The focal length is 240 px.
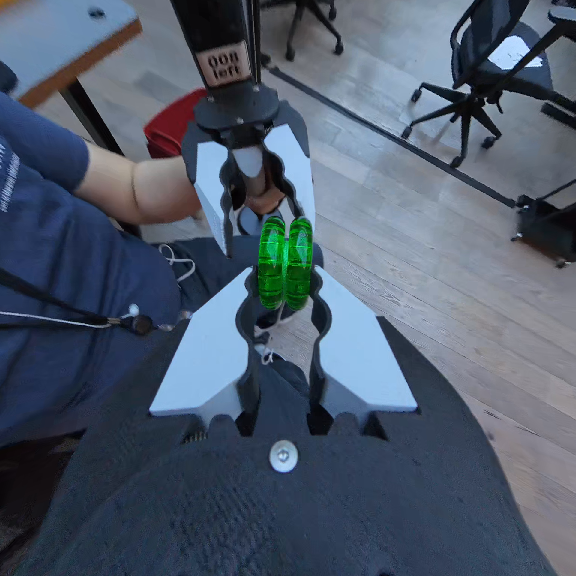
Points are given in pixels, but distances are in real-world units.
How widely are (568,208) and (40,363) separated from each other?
203.7cm

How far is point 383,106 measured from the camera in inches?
66.58

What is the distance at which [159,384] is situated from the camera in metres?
0.069

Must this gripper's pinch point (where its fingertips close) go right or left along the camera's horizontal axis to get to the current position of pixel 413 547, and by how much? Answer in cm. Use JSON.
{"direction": "right", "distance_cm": 2.2}

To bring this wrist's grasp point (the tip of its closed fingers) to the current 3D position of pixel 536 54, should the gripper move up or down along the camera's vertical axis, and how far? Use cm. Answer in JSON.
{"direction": "up", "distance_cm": 102.3}

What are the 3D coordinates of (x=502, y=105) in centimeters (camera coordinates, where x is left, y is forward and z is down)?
(-167.4, 188.2, -142.2)

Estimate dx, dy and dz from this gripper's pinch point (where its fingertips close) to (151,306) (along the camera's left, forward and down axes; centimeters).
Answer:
(22.7, 25.1, 4.4)

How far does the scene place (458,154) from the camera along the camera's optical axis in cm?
165.5

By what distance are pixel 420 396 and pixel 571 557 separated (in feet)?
6.373

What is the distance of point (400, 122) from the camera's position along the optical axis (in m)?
1.668

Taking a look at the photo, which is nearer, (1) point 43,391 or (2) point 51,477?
(1) point 43,391

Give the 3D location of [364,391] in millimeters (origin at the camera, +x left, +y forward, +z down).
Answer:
(-21, 67, 29)

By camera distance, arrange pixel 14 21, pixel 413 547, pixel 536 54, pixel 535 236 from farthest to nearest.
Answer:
1. pixel 535 236
2. pixel 536 54
3. pixel 14 21
4. pixel 413 547

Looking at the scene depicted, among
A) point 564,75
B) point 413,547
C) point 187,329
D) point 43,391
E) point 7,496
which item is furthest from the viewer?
point 564,75

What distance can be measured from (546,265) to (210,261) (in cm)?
200.9

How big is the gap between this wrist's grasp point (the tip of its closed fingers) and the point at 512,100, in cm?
291.1

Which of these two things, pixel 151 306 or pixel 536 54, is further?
pixel 536 54

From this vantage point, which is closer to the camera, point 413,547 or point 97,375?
point 413,547

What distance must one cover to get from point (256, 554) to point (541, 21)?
4.257m

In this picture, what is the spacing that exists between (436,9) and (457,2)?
12.40 inches

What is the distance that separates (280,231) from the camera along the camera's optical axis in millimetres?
130

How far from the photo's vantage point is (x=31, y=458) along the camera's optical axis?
38.0 cm

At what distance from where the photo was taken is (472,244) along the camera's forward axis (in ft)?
4.770

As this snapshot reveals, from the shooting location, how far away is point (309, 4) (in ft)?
5.282

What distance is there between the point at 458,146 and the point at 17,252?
225.8 centimetres

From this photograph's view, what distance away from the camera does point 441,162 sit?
1.615m

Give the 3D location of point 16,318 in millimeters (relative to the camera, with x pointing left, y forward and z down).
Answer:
(286, 255, 32)
